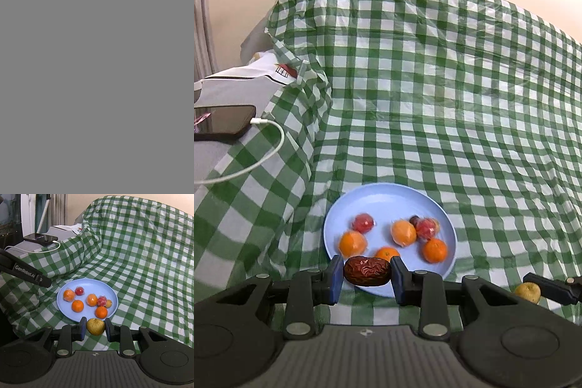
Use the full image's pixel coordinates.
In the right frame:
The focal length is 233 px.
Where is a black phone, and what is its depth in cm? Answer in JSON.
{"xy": [203, 122], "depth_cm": 24.1}
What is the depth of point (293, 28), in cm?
45.8
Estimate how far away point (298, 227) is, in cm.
34.5
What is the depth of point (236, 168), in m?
0.242
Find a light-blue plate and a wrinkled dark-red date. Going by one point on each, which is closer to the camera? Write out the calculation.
Light-blue plate: at (391, 202), depth: about 39.2 cm
Wrinkled dark-red date: at (367, 271), depth: about 13.3 cm
Compare the depths: 13.3 < 39.2
Answer: wrinkled dark-red date
